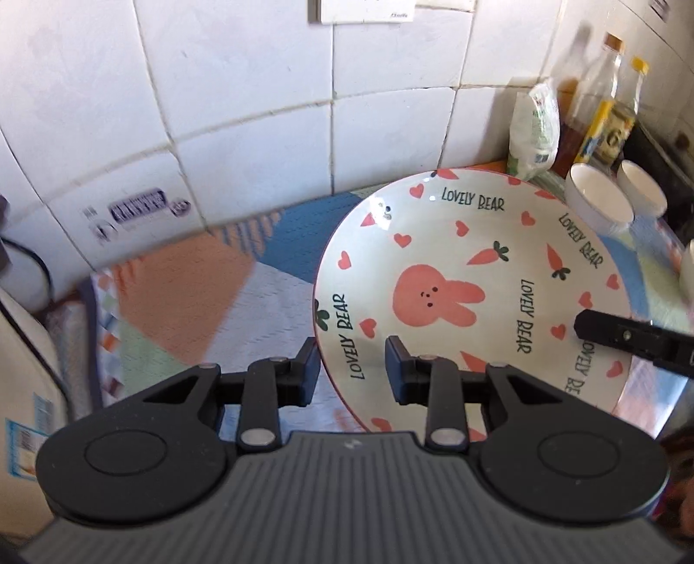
[request] Estimate the camera's range to the point at (343, 14). Report lengths in centimetres. Leave out the unit.
[reply] 20.4
[request] Does the point at (371, 388) appear closer to the camera than the point at (201, 359) in this picture? (Y/N)
[reply] Y
[request] How much distance separates the camera from the point at (129, 96)? Report lengths in centimetres. Leave out the unit.
[reply] 18.7
